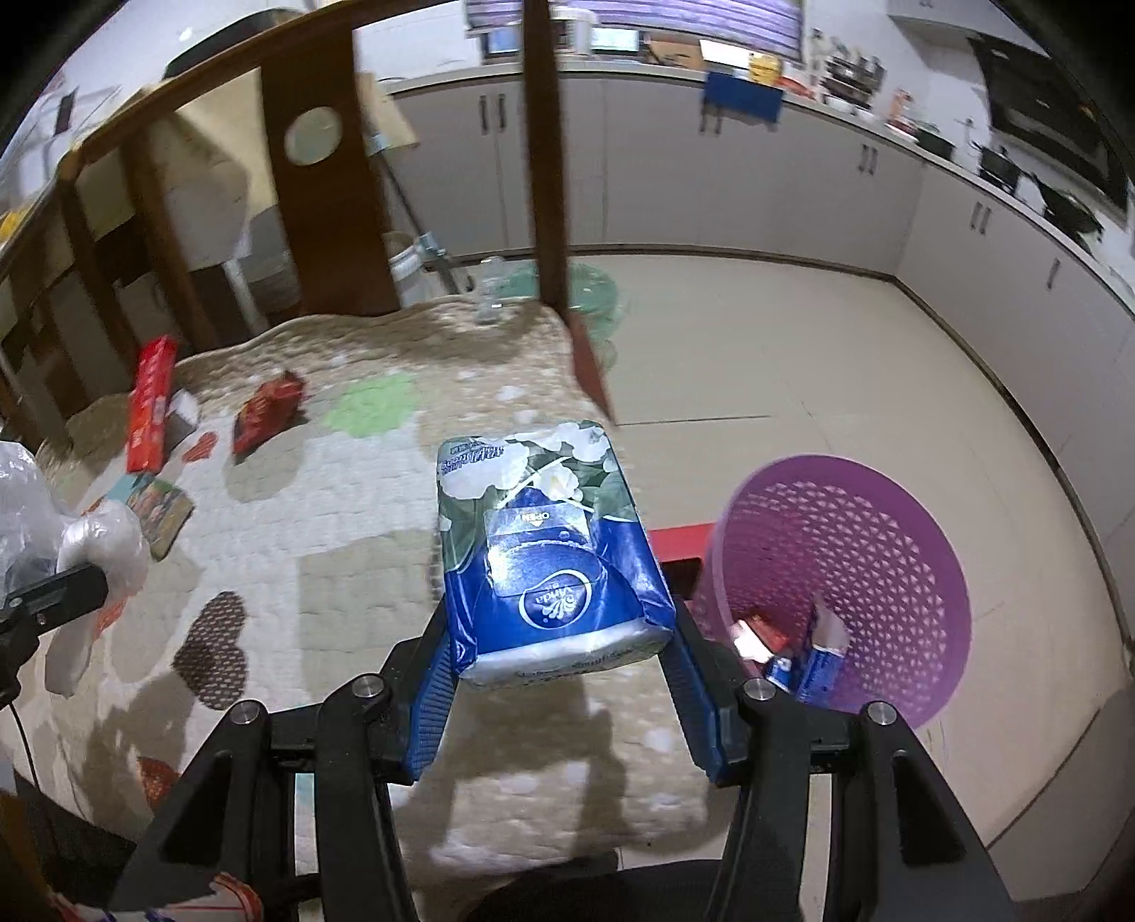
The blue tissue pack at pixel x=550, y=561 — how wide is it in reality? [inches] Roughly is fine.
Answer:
Probably around 2 inches.
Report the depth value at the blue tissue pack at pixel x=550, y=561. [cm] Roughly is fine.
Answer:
10 centimetres.
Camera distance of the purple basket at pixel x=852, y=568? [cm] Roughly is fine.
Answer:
Somewhere near 33 centimetres.
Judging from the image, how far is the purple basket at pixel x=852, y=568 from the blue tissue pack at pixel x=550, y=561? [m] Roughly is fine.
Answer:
Roughly 0.35 metres in a straight line.
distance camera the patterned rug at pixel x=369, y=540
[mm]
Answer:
Somewhere near 239 millimetres.
